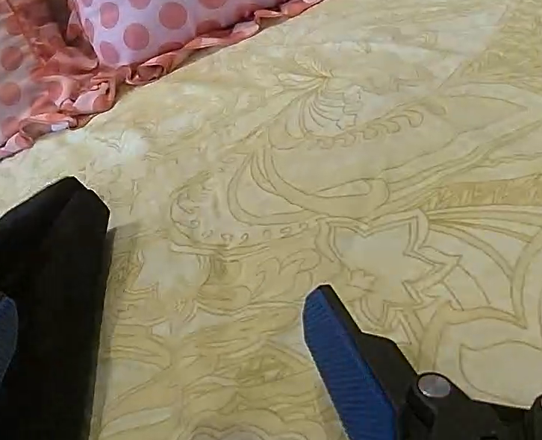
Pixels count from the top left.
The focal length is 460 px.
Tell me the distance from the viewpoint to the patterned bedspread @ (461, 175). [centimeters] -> Somewhere near 18.0 centimetres.
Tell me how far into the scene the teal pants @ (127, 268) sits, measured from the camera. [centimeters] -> This photo doesn't show any teal pants.
